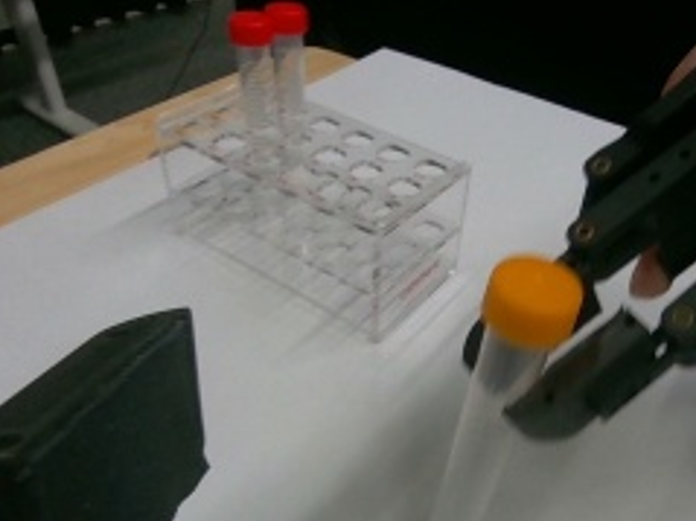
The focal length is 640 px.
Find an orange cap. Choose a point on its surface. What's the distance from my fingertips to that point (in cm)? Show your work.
Where the fingertips would meet: pixel (481, 357), depth ≈ 11.4 cm
Orange cap: pixel (534, 295), depth ≈ 13.8 cm
Forward = object depth − fingertip depth = 13.8 − 11.4 = 2.4 cm
Right of the fingertips ≈ 1.4 cm
Down from the fingertips ≈ -1.2 cm
Distance = √(forward² + right² + down²) = √(2.4² + 1.4² + (-1.2)²) = 3.0 cm
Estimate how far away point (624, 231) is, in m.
0.17
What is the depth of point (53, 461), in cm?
6.2
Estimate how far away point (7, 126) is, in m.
1.64
